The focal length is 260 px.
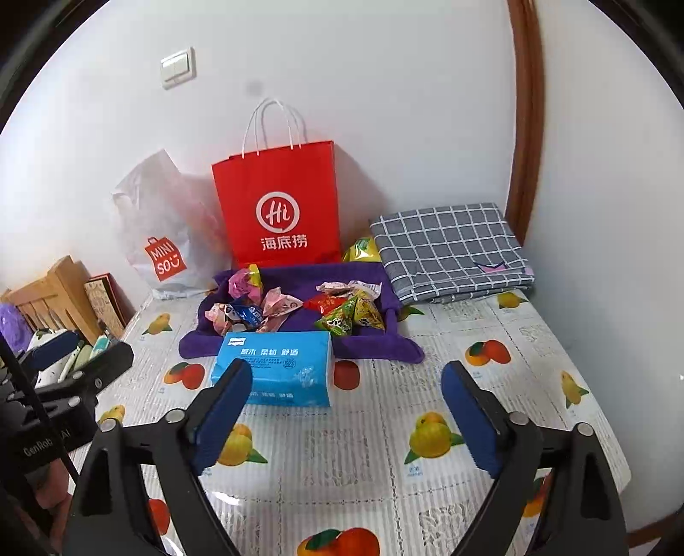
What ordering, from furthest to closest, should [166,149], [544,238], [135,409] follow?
[544,238]
[166,149]
[135,409]

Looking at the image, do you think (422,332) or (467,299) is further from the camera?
(467,299)

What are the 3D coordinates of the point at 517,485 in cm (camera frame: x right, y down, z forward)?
(4.3, 4.9, 4.2)

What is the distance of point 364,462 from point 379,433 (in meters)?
0.043

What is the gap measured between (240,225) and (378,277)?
11.49 inches

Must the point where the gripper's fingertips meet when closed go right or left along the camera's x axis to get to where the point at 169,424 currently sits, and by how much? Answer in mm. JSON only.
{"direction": "left", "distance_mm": 58}

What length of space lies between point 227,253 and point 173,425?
541 millimetres

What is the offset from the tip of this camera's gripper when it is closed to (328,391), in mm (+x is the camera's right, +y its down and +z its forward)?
(-24, 86, 176)

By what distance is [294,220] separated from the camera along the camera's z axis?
0.481m

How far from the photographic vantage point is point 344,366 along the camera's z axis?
1.218 ft

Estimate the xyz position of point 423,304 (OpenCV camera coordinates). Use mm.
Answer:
(138, 24, 467)

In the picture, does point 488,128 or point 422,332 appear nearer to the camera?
point 422,332

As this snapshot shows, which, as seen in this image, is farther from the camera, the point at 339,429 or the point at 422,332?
the point at 422,332

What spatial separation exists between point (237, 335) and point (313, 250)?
242mm

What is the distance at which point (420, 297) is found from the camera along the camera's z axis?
448 mm

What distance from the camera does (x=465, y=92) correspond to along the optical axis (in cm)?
42.0

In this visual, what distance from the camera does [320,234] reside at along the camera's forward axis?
50.4cm

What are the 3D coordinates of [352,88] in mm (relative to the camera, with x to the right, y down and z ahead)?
(11, -415, 422)

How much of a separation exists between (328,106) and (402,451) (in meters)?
0.603

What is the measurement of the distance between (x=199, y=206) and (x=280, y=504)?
54.4cm

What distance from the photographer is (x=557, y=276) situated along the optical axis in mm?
485

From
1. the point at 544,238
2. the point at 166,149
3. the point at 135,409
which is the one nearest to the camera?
the point at 135,409

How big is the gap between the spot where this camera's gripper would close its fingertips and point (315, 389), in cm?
18.6

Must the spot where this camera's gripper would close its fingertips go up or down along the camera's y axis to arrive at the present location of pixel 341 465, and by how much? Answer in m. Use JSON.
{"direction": "down", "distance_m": 0.159}

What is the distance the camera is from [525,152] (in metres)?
0.469

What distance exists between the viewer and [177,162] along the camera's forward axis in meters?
0.472

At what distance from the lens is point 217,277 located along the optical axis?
0.519 metres
